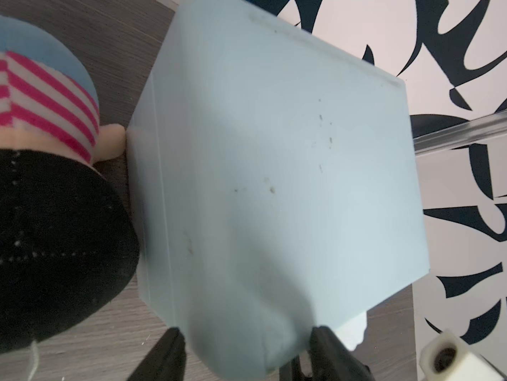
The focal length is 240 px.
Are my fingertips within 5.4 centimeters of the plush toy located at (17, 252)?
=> No.
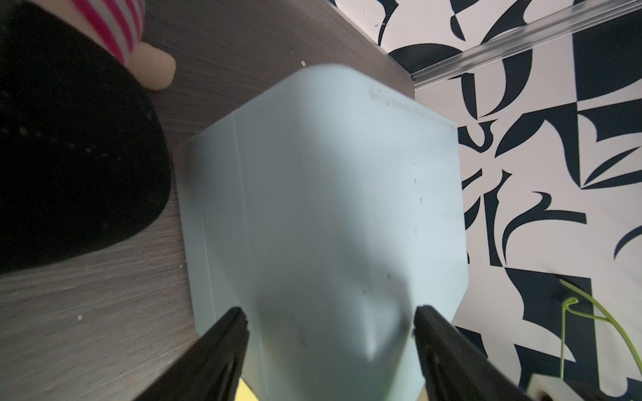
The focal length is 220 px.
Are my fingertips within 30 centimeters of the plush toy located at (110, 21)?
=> Yes.
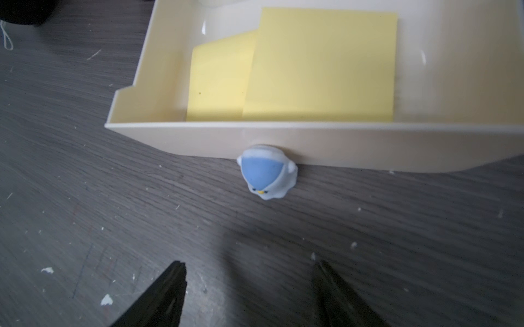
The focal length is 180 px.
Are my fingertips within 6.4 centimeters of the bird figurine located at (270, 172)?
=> Yes.
